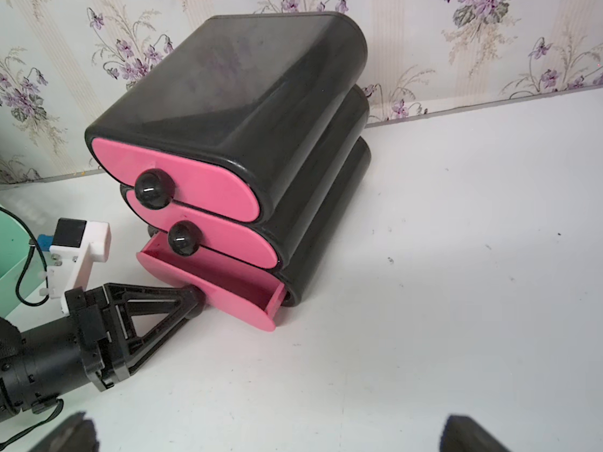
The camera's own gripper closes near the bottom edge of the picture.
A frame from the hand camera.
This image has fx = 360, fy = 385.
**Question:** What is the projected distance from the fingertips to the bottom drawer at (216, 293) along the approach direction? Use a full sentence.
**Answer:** For the fingertips to be even with the bottom drawer at (216, 293), the arm must advance 0.236 meters.

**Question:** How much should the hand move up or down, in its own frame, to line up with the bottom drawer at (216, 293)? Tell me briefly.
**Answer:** It's 0.130 meters down in the gripper's frame.

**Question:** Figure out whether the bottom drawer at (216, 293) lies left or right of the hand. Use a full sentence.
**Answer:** To center on the bottom drawer at (216, 293), the arm must translate left.

